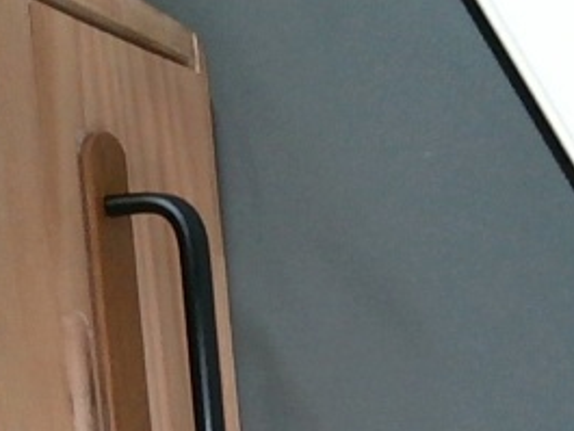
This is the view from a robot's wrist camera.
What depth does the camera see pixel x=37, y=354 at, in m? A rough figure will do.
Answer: 0.23
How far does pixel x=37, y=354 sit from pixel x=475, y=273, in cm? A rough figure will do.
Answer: 21
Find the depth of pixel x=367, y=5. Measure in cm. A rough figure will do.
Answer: 39
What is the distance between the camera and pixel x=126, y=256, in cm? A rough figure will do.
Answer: 28
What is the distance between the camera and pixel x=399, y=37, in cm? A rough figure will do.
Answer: 38
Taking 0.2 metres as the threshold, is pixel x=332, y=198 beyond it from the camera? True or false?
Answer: true
